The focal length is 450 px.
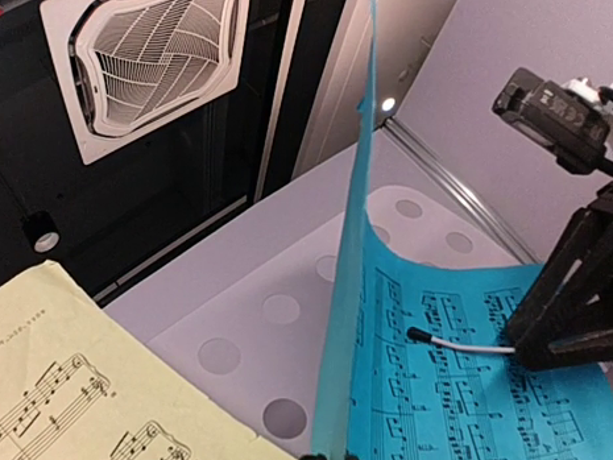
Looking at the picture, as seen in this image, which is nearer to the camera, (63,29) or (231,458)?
(231,458)

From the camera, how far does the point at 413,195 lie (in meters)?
0.292

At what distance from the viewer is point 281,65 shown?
7.891 feet

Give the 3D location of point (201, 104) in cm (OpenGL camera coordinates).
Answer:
(-56.5, 66.8, -229.9)

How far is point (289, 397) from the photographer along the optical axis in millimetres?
189

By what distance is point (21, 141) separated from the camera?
2179 mm

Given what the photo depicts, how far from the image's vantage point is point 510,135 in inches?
28.10

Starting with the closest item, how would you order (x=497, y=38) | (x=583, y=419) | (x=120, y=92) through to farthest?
1. (x=583, y=419)
2. (x=497, y=38)
3. (x=120, y=92)

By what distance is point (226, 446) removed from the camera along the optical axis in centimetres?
16.7

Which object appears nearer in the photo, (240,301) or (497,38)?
(240,301)

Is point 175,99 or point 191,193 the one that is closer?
point 175,99

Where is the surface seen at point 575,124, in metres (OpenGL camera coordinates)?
(0.113, 0.046, -0.164)

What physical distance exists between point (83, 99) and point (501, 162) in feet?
5.346

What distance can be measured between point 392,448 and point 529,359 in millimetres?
76

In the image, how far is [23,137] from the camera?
2.173 meters

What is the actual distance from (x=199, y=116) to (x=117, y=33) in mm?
1220

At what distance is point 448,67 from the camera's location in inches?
29.08

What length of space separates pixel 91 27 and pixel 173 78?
57.7cm

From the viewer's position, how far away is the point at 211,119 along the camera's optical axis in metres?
2.767

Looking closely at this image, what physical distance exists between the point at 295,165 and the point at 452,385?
3.555 meters

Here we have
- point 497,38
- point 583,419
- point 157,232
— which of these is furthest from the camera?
point 157,232

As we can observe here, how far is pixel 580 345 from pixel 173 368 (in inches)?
7.34

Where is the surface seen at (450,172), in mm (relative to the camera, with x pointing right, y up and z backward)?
(288, 118, -870)
